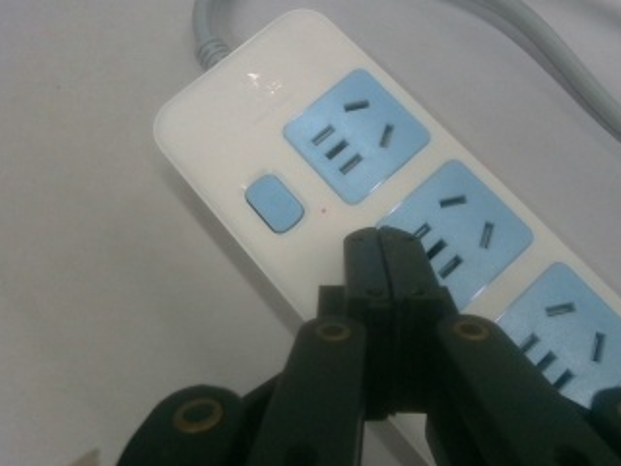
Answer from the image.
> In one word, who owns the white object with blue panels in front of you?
Unknown
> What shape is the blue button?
It is a rectangle with rounded corners.
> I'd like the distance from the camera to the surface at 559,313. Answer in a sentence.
It's about 11.2 cm away.
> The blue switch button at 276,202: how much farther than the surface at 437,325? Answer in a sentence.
The blue switch button at 276,202 is 5.6 cm farther back.
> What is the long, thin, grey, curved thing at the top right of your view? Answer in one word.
Cable
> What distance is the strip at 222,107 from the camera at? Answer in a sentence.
The depth is 13.6 cm.
